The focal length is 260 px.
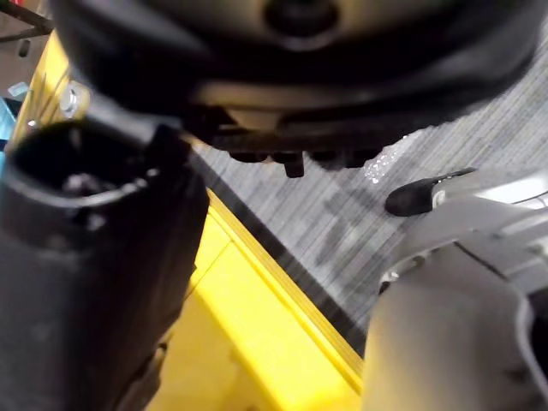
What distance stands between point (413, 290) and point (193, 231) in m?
0.103

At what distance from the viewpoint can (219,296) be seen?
54.6 cm

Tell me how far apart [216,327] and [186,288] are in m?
0.545

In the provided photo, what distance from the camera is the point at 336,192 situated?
25.87 inches

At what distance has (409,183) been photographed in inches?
22.97

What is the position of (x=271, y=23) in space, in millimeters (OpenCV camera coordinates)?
(-1, -30, 42)

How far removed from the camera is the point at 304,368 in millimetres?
476

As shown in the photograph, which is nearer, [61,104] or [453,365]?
[453,365]

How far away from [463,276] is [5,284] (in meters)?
0.133

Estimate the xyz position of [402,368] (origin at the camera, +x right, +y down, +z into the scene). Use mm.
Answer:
(46, 59, 96)

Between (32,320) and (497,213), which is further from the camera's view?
(497,213)

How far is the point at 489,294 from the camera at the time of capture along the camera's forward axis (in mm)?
88

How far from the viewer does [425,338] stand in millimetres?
96

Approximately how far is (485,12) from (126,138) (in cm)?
6.8

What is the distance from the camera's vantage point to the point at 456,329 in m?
0.088

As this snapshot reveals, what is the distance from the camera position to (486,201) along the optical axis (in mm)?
158

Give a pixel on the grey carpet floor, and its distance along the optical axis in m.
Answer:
(342, 215), 0.653 m

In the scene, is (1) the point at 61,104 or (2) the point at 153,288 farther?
(1) the point at 61,104
